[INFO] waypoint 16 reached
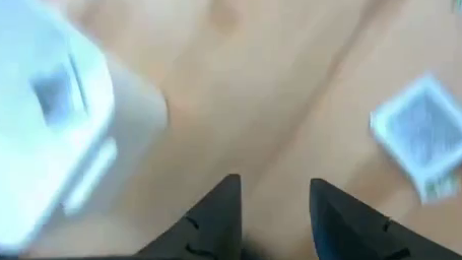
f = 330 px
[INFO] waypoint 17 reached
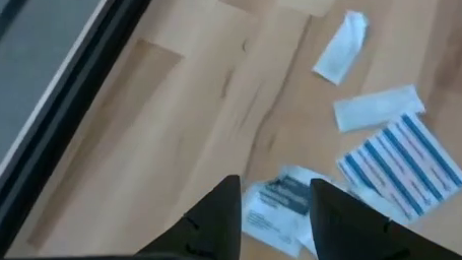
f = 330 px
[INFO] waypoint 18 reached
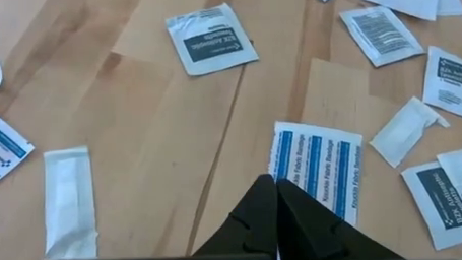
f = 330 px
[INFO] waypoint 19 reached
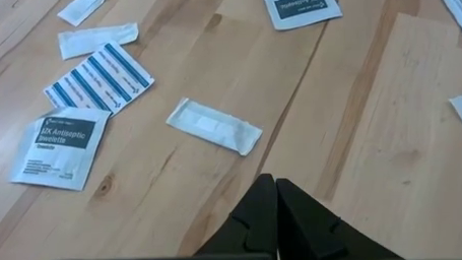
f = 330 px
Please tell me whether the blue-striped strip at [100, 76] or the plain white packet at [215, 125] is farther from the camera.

The blue-striped strip.

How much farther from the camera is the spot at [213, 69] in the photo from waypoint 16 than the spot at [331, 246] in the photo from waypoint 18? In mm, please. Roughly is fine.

201 mm.

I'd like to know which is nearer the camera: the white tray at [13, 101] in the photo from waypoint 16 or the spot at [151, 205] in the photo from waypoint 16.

The spot at [151, 205] in the photo from waypoint 16.

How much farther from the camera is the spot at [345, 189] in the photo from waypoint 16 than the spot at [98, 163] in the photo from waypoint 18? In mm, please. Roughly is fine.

48 mm.

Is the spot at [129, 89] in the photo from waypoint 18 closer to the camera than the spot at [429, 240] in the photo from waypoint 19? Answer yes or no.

No.

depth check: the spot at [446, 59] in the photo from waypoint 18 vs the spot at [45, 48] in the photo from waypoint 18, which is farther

The spot at [446, 59] in the photo from waypoint 18.

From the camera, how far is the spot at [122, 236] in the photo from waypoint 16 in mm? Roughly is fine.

About 280 mm.

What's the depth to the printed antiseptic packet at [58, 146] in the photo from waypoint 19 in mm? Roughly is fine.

About 219 mm.

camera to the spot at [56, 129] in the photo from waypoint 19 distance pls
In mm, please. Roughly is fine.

About 226 mm.

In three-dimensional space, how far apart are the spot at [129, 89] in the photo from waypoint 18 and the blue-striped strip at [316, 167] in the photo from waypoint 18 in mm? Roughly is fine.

About 122 mm.

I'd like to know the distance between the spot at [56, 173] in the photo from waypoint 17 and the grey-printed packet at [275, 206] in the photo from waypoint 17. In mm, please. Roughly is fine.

About 162 mm.

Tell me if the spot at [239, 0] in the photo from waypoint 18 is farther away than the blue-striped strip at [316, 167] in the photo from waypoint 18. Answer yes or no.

Yes.

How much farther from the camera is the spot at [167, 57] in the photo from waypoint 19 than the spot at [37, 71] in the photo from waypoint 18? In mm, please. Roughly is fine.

42 mm.

